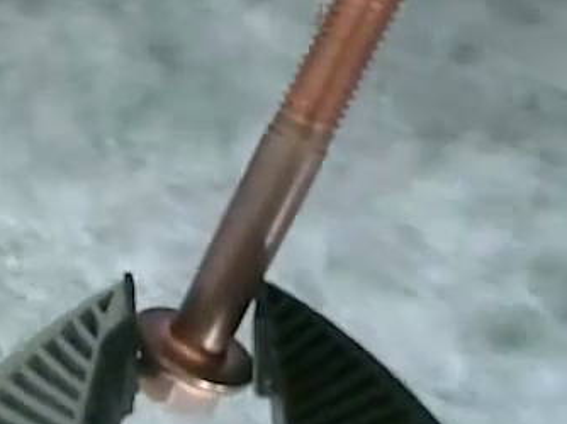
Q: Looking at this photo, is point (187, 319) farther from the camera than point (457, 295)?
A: nope
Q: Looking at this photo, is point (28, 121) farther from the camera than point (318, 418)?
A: yep
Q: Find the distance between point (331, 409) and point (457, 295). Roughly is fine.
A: 90 mm
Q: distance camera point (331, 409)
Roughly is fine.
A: 96 mm
